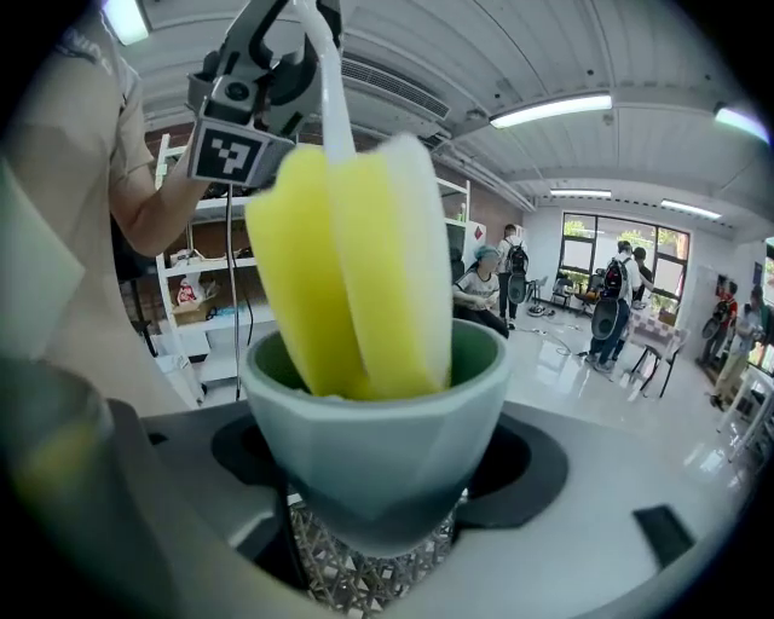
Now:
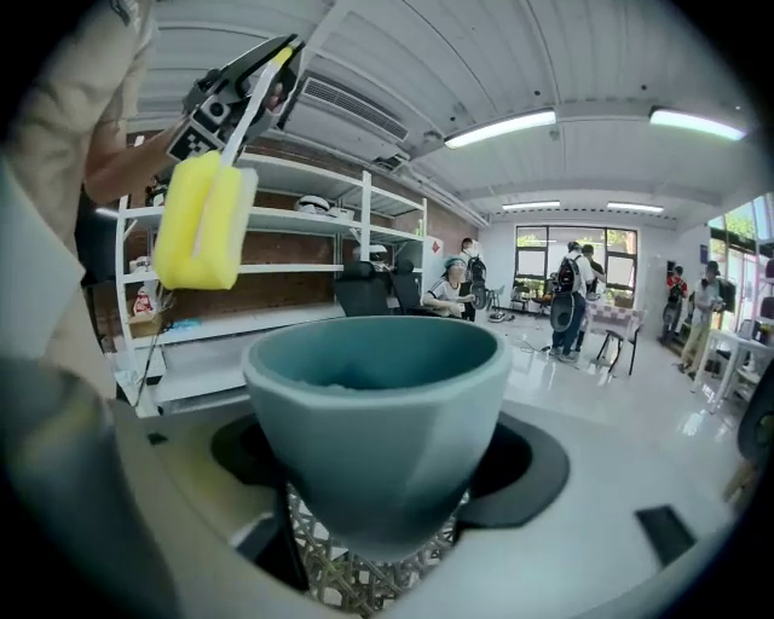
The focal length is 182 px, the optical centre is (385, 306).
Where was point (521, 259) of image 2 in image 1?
[567, 249]
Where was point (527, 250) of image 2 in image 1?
[574, 240]
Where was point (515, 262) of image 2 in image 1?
[561, 252]
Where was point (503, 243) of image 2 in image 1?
[549, 230]
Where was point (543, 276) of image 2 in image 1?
[588, 270]
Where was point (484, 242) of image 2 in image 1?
[529, 227]
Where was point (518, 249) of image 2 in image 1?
[564, 238]
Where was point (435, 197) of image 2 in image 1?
[479, 178]
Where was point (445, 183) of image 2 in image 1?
[489, 162]
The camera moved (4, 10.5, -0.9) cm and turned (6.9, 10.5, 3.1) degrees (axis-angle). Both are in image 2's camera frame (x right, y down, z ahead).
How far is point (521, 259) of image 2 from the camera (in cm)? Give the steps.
Same point in image 1: (567, 249)
Lens distortion: too large to triangulate
Depth ≈ 456.5 cm
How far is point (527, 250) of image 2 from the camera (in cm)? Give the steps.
Same point in image 1: (574, 240)
Lens distortion: too large to triangulate
Depth ≈ 439.6 cm
